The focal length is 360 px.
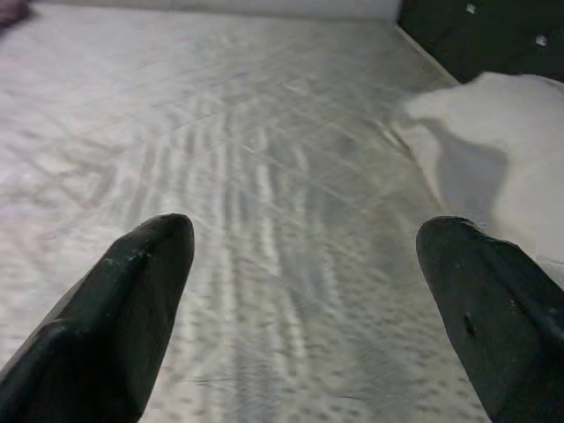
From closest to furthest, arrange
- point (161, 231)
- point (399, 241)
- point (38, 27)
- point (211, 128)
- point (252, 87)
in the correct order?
point (161, 231) → point (399, 241) → point (211, 128) → point (252, 87) → point (38, 27)

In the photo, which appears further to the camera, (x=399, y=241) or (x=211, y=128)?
(x=211, y=128)

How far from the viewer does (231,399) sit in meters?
0.359

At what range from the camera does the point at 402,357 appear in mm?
408

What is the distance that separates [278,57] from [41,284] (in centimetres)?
81.8

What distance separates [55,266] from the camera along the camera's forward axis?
452mm

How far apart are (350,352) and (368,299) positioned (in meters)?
0.079

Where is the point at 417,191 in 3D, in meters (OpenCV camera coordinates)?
(0.233, -0.035, 0.634)

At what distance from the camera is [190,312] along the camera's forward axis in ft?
1.385

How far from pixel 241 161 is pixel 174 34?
653mm

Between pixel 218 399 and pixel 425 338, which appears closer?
pixel 218 399

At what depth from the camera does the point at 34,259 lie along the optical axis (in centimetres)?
45.8

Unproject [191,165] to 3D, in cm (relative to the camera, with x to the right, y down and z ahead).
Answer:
(-16.3, -8.0, 62.2)

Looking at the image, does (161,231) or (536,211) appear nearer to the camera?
(161,231)

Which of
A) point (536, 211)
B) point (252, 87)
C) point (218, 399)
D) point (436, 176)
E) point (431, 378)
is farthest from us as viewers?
point (252, 87)

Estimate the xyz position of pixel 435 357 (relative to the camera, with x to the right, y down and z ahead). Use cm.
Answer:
(17.3, 16.8, 41.3)

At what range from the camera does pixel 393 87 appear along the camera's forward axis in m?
0.926

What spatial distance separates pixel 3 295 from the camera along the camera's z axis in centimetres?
41.9

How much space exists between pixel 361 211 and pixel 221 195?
226 millimetres

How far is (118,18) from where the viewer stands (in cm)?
111.4

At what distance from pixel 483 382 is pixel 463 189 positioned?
52.3cm

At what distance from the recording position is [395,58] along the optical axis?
3.501ft

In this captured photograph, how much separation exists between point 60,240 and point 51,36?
2.572 ft
